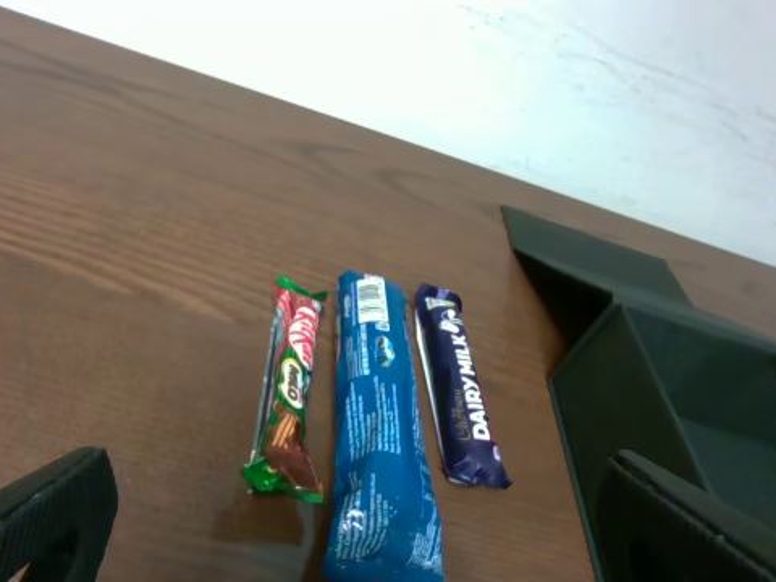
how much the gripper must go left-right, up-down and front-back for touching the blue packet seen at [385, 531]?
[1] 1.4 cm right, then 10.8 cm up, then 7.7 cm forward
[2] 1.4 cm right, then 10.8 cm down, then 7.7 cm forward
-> [2] 1.4 cm right, then 10.8 cm down, then 7.7 cm forward
